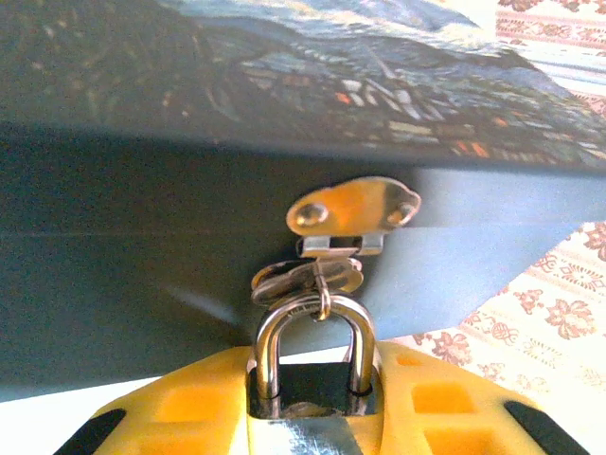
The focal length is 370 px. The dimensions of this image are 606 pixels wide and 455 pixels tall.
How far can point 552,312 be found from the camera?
2.000 feet

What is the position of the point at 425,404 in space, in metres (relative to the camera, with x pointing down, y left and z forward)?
(0.034, -0.023, 0.071)

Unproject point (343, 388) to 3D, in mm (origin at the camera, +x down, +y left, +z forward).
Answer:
(34, -8, 77)

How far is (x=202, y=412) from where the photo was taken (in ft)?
0.235

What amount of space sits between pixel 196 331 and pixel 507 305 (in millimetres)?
686

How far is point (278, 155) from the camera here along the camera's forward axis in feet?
0.160

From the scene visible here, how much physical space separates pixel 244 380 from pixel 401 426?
3.1 centimetres

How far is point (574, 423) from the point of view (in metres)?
0.573

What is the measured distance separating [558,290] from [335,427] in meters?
0.687

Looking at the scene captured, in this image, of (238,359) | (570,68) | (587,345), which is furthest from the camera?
(570,68)

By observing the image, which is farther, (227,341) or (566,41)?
(566,41)

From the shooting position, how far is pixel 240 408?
6.6cm

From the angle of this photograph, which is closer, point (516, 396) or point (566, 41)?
point (516, 396)

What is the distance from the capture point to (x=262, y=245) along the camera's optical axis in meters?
0.061

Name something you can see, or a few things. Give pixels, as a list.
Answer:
- dark blue box (141,246)
- padlock (312,366)

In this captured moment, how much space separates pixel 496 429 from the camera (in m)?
0.058

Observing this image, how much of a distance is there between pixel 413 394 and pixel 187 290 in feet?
0.151

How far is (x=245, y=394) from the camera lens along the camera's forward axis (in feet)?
0.229
